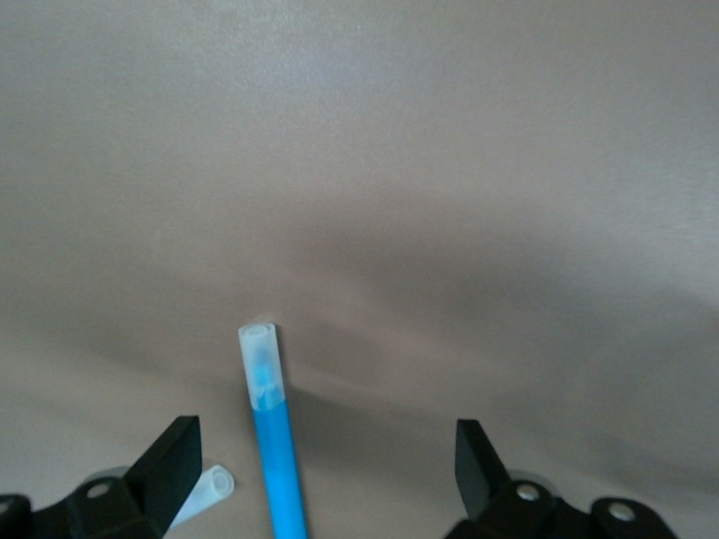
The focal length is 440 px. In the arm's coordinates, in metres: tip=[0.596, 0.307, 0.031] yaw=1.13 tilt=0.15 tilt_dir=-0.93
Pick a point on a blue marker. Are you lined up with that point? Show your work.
Blue marker: pixel (270, 434)
Spot straight below the gripper: (342, 387)
Offset right in the image ≈ -0.032 m
Offset up in the image ≈ -0.019 m
Image right, in the arm's axes = (cos(yaw), sin(yaw)) = (cos(1.13), sin(1.13)) = (0.427, 0.904)
Image up, in the arm's axes = (-sin(yaw), cos(yaw)) = (-0.904, 0.427)
Move = offset right × image right + offset up × image up = -0.032 × (0.427, 0.904) + (-0.019) × (-0.904, 0.427) = (0.004, -0.037) m
Target = tip + move = (0.596, 0.307) + (0.004, -0.037) = (0.600, 0.270) m
Length of the move = √(0.004² + (-0.037)²) = 0.037 m
Lined up (within 0.02 m)? 0.037 ≥ 0.02, so no
